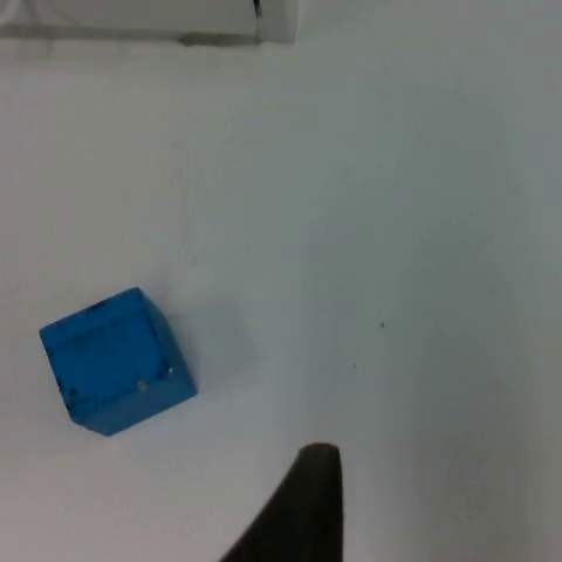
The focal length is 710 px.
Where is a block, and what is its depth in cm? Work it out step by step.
Location: (115, 362)
Endpoints: (91, 306), (142, 420)
Span in pixels = sqrt((142 - 91)**2 + (420 - 306)**2) = 125 px
True span ~ 6.4 cm
Distance = focal length * true span / span in pixels = 710 * 6.4 / 125 = 36.4 cm
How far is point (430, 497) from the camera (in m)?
0.360
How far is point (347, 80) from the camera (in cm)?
44.0
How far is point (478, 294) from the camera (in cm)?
39.5
